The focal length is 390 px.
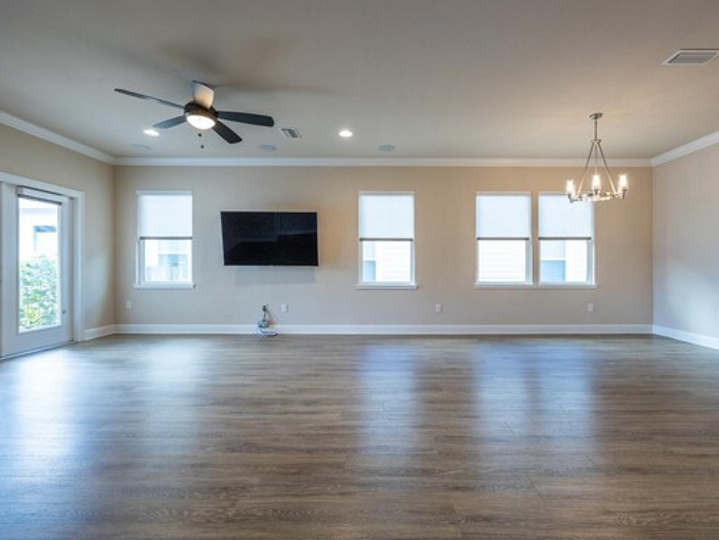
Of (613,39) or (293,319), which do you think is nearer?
(613,39)

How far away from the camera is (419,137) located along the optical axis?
539 centimetres

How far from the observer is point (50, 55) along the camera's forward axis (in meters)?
3.67

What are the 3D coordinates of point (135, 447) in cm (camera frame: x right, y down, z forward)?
(-140, 112, 261)

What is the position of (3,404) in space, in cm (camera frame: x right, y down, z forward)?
(-288, 110, 348)

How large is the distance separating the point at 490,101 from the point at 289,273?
417cm

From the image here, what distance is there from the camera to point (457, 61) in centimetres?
337

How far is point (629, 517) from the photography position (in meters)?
1.65

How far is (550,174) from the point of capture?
631cm

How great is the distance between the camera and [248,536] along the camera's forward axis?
169 cm

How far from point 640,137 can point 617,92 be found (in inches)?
71.3

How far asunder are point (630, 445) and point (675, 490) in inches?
19.6

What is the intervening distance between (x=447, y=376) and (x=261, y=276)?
398 cm

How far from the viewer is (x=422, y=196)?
653 cm

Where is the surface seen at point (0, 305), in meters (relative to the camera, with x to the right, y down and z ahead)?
(-4.30, 0.43, 5.18)

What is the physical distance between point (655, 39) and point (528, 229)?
3703 millimetres

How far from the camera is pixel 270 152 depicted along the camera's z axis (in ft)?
21.1

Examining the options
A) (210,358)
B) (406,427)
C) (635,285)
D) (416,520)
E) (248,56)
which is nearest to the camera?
(416,520)

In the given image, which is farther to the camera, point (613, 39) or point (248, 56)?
point (248, 56)

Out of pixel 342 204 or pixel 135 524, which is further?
pixel 342 204

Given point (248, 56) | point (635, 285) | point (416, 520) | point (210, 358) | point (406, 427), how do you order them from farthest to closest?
1. point (635, 285)
2. point (210, 358)
3. point (248, 56)
4. point (406, 427)
5. point (416, 520)

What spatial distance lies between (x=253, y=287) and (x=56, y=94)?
350 cm

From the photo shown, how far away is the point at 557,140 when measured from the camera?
532 centimetres
